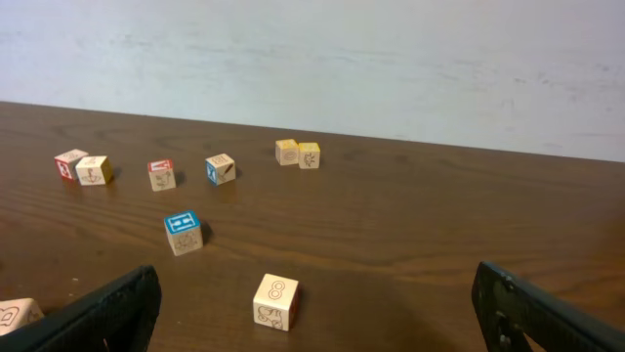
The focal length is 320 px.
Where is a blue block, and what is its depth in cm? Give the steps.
Location: (183, 221)
Endpoints: (166, 227), (197, 218)
Apparent span = √((197 - 166)² + (227 - 218)²) = 32 px
Actual span ≈ 3.2 cm
Distance = focal length · actual span / apparent span = 320 · 3.2 / 32 = 32.0 cm
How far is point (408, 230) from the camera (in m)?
0.38
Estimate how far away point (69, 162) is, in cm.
41.4
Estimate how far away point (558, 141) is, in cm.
55.5
